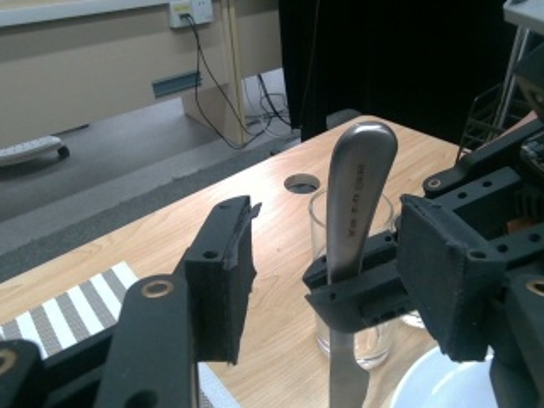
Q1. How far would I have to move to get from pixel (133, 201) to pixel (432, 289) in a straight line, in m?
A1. Just about 1.547 m.

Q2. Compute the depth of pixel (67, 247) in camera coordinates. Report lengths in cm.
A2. About 131.0 cm from the camera.

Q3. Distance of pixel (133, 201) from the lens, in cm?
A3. I'd say 150.7 cm.

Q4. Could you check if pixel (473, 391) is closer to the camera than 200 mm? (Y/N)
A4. N

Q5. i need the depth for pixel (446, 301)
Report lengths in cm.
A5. The camera is 7.1 cm from pixel (446, 301).

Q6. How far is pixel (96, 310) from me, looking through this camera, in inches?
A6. About 13.9 in.

